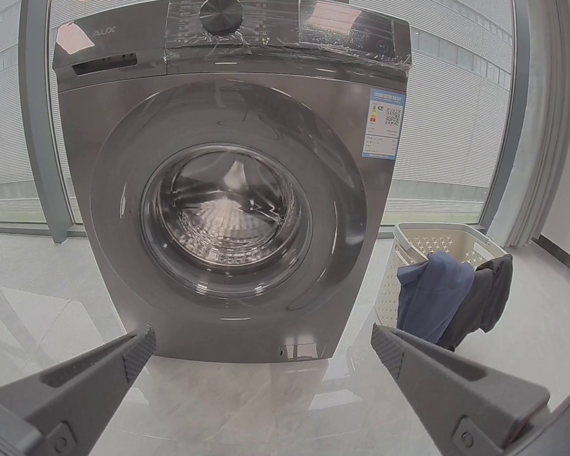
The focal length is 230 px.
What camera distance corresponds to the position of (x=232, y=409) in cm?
50.2

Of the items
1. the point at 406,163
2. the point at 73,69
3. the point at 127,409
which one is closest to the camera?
the point at 73,69

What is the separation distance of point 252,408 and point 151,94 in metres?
0.718

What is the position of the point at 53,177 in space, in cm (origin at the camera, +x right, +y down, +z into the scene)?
(-126.4, -26.3, 88.7)

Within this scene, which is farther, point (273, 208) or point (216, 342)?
point (216, 342)

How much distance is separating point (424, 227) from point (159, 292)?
0.842 meters

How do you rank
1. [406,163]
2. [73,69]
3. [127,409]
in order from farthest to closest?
1. [406,163]
2. [127,409]
3. [73,69]

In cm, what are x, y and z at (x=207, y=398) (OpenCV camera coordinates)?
(-19.4, 45.7, 51.6)

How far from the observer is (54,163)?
34.51 inches

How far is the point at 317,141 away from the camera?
0.308 metres

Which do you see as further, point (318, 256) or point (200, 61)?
point (318, 256)

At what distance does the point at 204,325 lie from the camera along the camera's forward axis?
0.513 metres

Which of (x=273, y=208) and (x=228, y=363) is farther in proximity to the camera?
(x=228, y=363)

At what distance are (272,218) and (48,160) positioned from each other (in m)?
1.340

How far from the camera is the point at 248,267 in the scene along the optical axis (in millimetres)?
469

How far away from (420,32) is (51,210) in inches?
88.12

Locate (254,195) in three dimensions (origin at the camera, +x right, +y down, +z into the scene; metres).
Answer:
(-0.051, -0.055, 0.392)

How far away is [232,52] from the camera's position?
0.261 meters

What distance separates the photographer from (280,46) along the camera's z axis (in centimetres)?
26.2

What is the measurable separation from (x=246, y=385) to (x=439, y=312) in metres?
0.544

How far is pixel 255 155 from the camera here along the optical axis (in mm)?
331

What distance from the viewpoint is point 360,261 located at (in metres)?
0.472

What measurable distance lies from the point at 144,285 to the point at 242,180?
0.946 feet
